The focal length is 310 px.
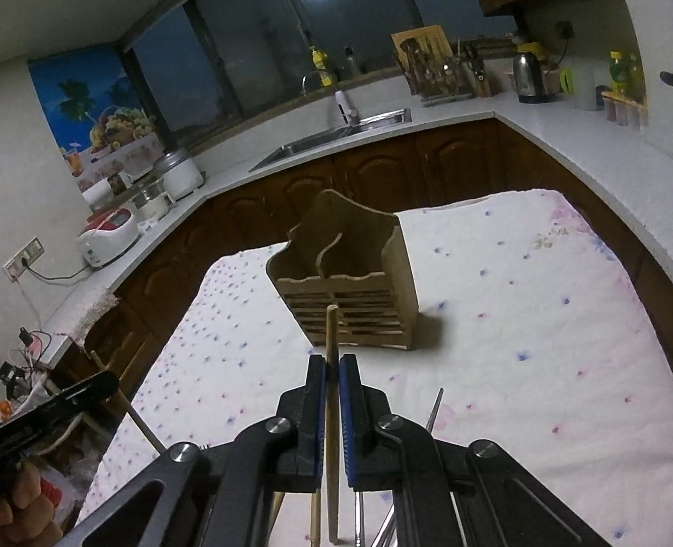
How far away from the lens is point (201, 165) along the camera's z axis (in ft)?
6.479

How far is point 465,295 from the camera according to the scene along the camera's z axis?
392mm

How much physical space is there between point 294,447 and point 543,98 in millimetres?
1437

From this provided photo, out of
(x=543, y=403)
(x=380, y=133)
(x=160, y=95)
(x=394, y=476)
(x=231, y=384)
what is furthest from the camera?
(x=160, y=95)

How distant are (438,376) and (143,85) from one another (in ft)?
8.818

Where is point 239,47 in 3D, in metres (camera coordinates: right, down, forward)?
(-0.632, -1.522, 1.592)

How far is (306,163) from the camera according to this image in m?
1.307

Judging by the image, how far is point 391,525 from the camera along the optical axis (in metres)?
0.200

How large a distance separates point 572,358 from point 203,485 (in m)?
0.347

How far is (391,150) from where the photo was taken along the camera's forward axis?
1.206 meters

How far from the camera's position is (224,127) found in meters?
1.920

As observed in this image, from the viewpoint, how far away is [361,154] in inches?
48.86

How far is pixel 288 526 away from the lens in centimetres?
22.3

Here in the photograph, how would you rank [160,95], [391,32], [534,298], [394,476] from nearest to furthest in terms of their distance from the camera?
[394,476]
[534,298]
[391,32]
[160,95]

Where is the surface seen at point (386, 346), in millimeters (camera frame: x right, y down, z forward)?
(63, 91, 376)

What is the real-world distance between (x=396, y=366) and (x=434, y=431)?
0.322 ft

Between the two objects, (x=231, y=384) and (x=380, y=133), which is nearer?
(x=231, y=384)

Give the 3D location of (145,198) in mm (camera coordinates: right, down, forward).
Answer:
(-1039, -417, 1428)

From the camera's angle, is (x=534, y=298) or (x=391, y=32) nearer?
(x=534, y=298)

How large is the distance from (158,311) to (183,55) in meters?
1.857

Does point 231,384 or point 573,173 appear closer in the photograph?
point 231,384

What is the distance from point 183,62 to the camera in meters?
1.672

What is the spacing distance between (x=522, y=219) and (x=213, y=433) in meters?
0.581
